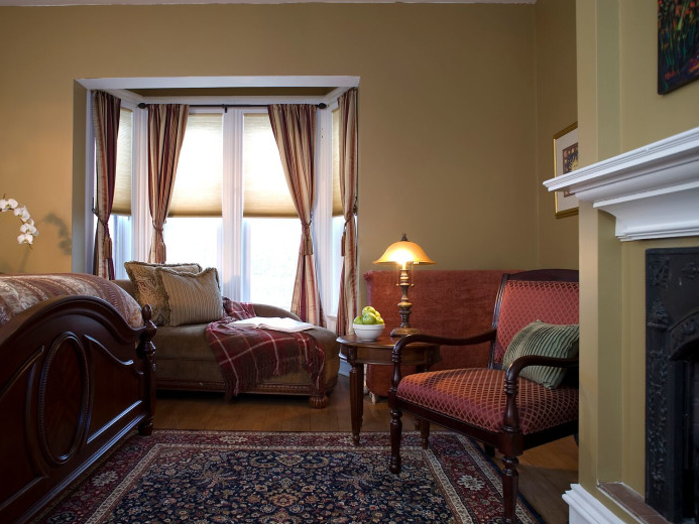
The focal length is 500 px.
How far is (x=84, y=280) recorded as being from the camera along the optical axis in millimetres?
2554

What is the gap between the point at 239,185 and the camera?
4996 millimetres

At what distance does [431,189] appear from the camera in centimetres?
403

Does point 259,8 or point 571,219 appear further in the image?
point 259,8

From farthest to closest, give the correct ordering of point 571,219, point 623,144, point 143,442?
point 571,219 → point 143,442 → point 623,144

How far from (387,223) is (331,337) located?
1.01m

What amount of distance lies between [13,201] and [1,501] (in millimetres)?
2880

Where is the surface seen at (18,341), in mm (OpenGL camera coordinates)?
(-1103, -264, -1714)

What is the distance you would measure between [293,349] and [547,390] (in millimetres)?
2077

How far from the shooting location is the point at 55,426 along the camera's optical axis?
1.95 meters

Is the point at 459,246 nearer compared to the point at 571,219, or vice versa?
the point at 571,219

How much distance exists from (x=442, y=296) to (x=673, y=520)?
2.28 m

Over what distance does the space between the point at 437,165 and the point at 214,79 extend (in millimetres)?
1970

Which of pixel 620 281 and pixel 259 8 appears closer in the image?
pixel 620 281

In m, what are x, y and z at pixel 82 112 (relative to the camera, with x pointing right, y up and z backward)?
(-2.27, 1.27, -4.35)

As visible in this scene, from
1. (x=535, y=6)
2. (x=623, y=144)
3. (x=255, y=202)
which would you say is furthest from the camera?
(x=255, y=202)

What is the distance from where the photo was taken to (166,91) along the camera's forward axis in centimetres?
507

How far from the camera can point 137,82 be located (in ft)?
13.8

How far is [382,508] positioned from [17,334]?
4.94ft

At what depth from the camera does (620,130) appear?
1671 mm

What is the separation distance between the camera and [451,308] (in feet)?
11.9

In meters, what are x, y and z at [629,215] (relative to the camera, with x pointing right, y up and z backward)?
(0.89, 0.15, -1.56)

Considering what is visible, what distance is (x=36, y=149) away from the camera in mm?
4198
